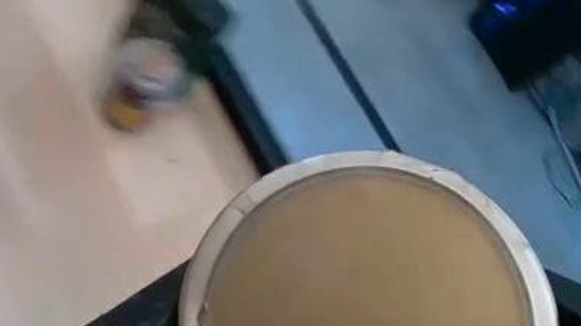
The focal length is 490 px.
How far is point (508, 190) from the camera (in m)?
2.157
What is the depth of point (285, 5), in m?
1.879
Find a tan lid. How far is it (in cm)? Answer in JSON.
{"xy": [369, 320], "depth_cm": 7.5}
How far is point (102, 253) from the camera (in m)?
0.288
